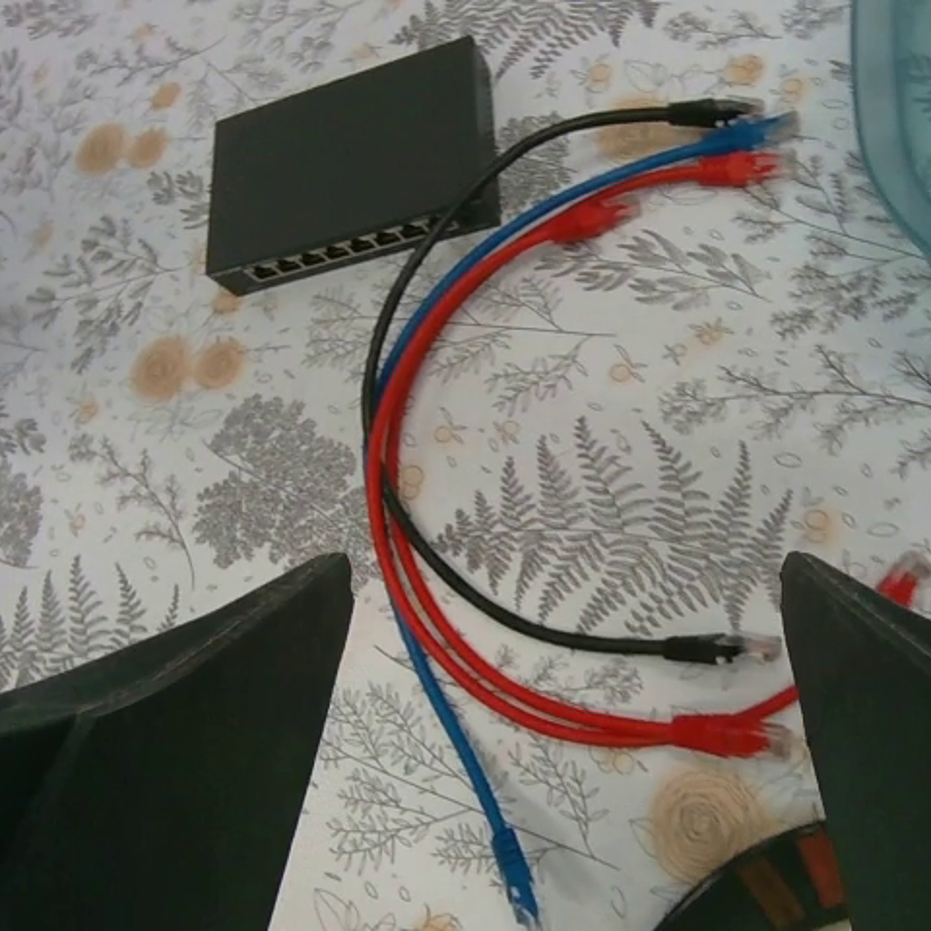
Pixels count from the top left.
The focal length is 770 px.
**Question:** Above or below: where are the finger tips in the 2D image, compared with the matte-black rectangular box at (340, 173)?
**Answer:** below

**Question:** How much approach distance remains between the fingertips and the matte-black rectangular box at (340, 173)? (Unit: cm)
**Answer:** 28.5 centimeters

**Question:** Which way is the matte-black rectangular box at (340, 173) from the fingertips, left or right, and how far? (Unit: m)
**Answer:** left: 0.118 meters

